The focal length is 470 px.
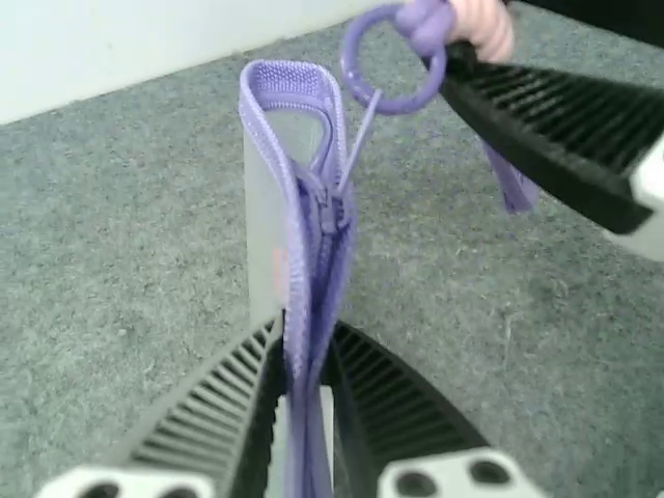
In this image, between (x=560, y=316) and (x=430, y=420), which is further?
(x=560, y=316)

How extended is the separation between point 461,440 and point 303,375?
47 mm

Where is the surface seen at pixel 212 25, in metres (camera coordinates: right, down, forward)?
(-0.116, -0.220, 0.461)

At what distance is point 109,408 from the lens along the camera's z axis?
0.304 metres

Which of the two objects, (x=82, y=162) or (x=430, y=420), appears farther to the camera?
(x=82, y=162)

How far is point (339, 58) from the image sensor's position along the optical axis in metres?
0.488

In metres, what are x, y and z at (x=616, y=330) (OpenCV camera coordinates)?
(0.205, 0.058, 0.337)

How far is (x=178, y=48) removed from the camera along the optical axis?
1.518 feet

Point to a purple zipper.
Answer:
(310, 217)

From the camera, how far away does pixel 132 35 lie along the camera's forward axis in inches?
17.09

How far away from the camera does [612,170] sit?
90mm

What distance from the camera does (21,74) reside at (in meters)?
0.412

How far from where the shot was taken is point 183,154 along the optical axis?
41.7 centimetres

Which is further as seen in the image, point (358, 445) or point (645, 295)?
point (645, 295)

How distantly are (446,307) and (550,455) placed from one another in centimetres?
11.3

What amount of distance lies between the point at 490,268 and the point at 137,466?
32.5 cm

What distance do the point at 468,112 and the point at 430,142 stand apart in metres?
0.322

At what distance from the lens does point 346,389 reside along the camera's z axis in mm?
98
